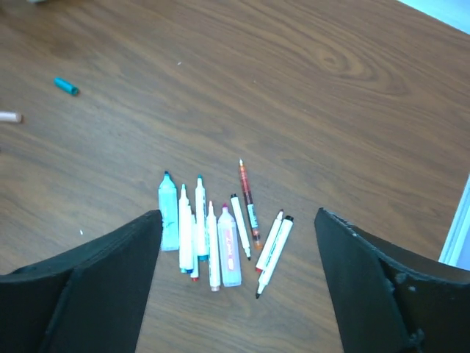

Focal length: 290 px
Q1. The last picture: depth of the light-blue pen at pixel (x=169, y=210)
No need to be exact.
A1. About 14 inches.

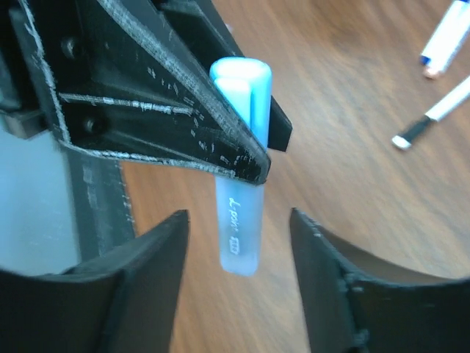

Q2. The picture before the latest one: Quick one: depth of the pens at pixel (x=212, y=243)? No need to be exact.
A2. About 14 inches.

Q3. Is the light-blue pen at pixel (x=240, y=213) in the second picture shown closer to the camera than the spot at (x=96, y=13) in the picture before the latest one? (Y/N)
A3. Y.

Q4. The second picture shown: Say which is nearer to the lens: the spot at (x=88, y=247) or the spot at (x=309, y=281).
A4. The spot at (x=309, y=281).

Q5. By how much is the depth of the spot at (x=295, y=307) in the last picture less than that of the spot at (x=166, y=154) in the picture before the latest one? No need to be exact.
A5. 3 inches.

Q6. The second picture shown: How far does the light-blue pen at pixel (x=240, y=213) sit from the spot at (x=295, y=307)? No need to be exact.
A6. About 9 inches.

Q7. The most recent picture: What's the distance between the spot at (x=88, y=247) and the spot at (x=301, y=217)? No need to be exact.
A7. About 17 inches.

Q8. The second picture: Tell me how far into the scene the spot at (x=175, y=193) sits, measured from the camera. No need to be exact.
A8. About 16 inches.

